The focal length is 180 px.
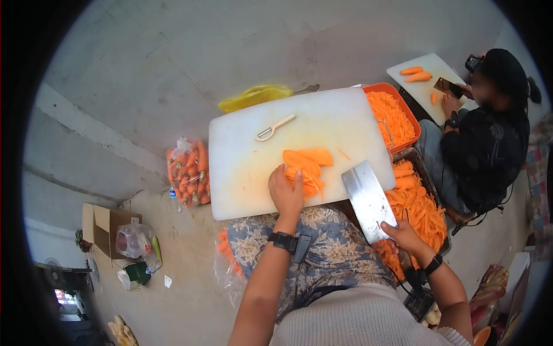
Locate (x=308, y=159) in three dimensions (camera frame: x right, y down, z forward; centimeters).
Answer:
(4.3, -6.4, 46.7)

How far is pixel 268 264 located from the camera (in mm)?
347

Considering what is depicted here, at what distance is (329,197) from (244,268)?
0.304 meters

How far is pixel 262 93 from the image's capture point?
0.747 m

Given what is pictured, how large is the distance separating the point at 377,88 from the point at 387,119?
0.172 metres

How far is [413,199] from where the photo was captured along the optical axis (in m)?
0.572

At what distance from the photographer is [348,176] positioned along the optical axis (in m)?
0.461

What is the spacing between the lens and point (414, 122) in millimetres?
571

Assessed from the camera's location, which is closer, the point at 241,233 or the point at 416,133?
the point at 241,233

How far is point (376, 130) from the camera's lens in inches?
18.94

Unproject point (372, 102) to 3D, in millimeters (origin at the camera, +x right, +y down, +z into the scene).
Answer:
(347, -350, 657)

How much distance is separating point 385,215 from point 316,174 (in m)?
0.209

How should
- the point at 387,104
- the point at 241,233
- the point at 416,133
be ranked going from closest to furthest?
the point at 241,233 < the point at 416,133 < the point at 387,104

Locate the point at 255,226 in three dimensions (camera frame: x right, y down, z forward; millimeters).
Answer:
(-103, 120, 479)

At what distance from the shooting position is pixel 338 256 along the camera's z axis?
0.452m

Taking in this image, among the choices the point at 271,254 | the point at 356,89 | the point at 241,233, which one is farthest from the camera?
the point at 356,89

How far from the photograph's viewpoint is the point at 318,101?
0.528 meters

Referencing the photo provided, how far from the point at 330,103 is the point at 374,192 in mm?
316

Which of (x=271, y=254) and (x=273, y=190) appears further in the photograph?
(x=273, y=190)

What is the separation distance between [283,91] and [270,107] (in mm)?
225

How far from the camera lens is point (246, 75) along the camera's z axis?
63.9 centimetres

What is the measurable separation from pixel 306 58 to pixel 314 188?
1.909 feet

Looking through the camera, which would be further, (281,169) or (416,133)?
(416,133)
